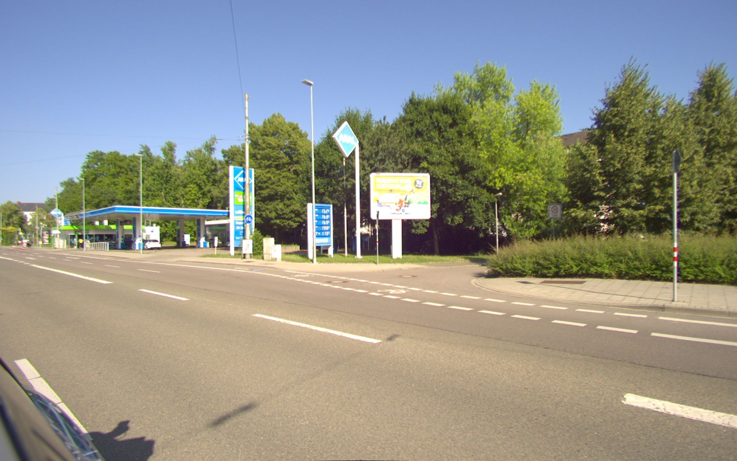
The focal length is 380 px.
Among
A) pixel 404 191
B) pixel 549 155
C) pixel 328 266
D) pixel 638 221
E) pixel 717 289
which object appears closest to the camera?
pixel 717 289

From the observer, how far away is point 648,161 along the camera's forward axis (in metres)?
15.6

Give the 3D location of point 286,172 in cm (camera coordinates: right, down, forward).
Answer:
(-878, -637, 4435)

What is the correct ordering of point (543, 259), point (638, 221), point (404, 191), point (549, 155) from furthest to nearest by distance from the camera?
1. point (549, 155)
2. point (404, 191)
3. point (638, 221)
4. point (543, 259)

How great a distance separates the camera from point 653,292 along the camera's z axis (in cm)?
948

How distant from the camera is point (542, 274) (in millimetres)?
13485

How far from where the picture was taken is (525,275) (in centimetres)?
1370

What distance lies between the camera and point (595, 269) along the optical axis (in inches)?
480

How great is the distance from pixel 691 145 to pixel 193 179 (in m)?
79.9

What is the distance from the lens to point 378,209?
79.1 ft

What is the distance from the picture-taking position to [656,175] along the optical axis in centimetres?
1475

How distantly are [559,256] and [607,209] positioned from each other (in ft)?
18.3

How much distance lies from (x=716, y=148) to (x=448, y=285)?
17.0 m

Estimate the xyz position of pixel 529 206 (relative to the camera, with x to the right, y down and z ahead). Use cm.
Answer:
(1270, -169, 2915)

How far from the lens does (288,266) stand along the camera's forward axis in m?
22.2

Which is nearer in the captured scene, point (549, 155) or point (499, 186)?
point (499, 186)

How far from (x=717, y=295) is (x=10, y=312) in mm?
15814

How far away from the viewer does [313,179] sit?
26.7m

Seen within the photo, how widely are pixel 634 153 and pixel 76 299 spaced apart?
19.6 meters

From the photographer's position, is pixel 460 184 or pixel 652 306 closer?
pixel 652 306

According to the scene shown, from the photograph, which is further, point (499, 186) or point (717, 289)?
point (499, 186)

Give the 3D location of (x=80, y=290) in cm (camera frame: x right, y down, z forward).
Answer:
(-887, 187, 1201)

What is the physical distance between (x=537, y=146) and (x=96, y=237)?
7255 cm
